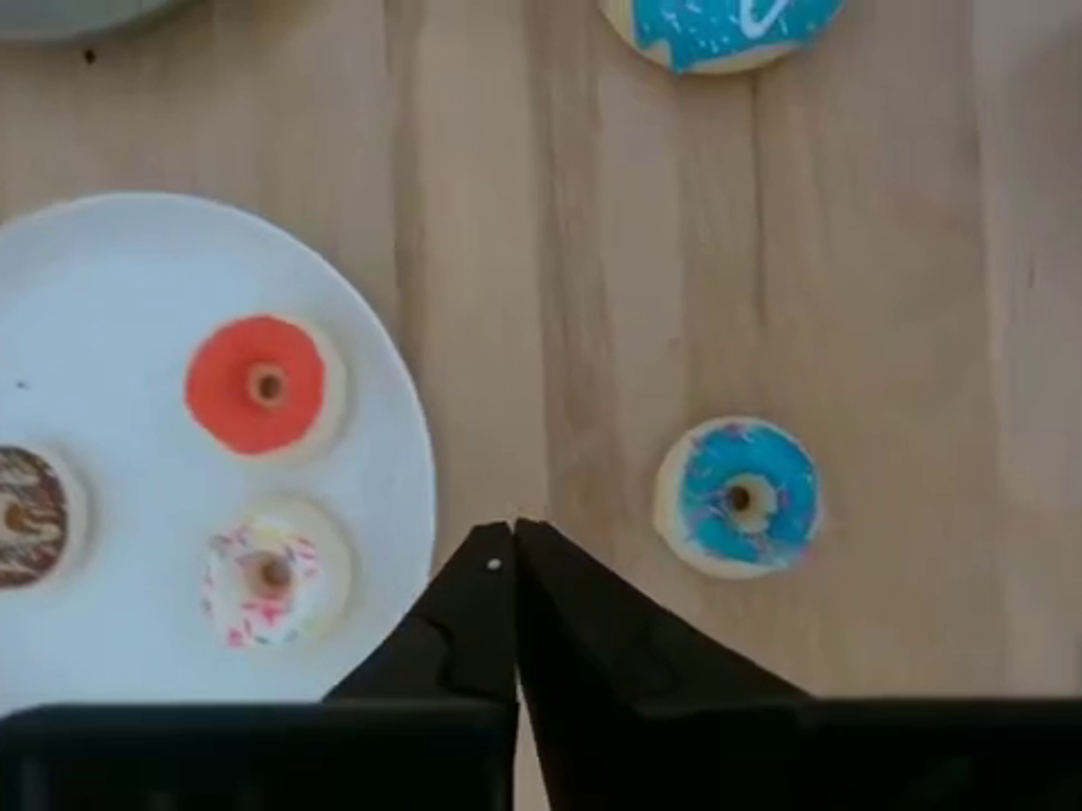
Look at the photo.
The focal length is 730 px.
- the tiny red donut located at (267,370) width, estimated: 5.0 centimeters.
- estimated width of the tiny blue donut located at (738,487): 4.9 centimeters.
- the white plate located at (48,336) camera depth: 25.6 centimeters.
